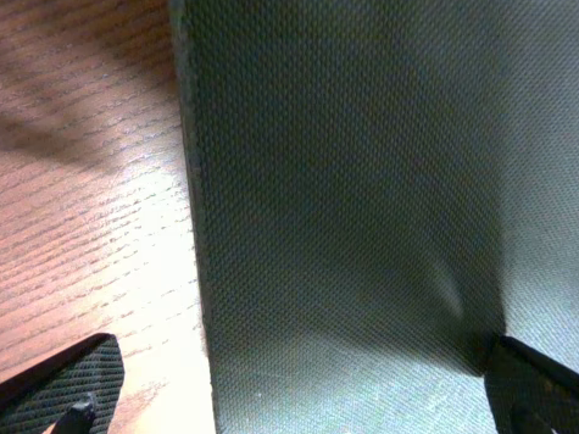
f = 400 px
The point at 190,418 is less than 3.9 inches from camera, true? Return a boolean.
False
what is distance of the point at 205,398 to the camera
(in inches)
7.6 inches.
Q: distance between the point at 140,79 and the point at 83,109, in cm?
2.0 centimetres.
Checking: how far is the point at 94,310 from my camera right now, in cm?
15.6 centimetres.
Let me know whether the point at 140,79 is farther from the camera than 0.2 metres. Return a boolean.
False
